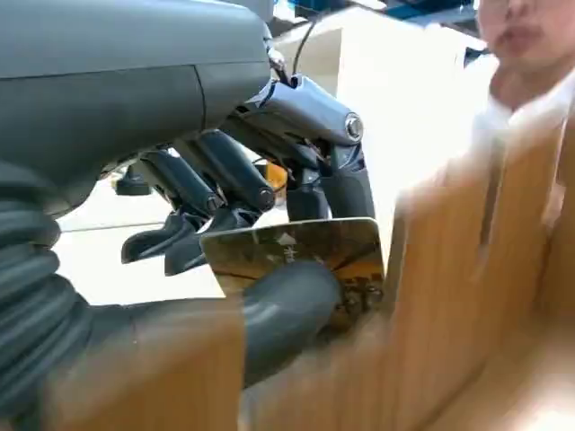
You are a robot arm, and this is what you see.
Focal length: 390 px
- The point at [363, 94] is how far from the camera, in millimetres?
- roughly 467 mm
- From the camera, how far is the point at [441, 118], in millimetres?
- roughly 521 mm
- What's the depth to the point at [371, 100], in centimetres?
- roughly 47.3 cm
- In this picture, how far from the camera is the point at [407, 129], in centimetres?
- roughly 50.3 cm
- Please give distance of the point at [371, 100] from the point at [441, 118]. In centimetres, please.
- roughly 11.9 cm
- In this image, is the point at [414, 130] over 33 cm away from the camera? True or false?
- true
